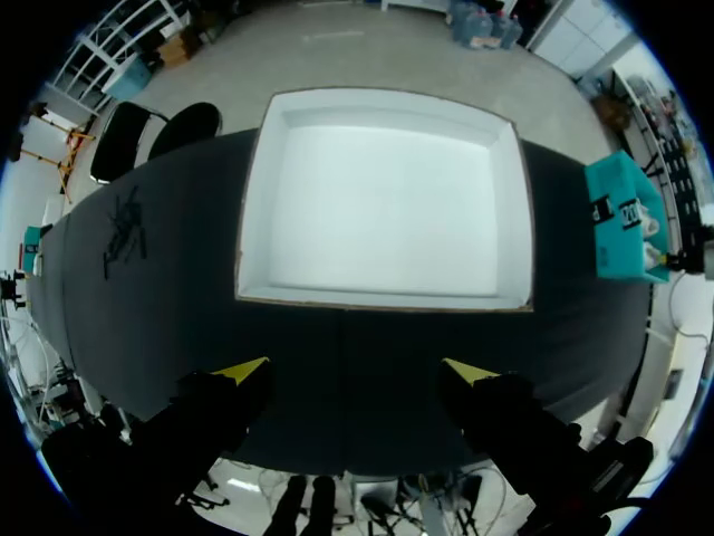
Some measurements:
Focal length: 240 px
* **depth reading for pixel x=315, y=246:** 34.6 cm
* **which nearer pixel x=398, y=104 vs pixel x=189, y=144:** pixel x=398, y=104
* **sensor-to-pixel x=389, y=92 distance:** 24.8 cm
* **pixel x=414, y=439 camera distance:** 34.7 cm
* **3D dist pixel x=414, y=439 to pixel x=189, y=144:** 74.3 cm
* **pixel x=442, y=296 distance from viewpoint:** 34.6 cm
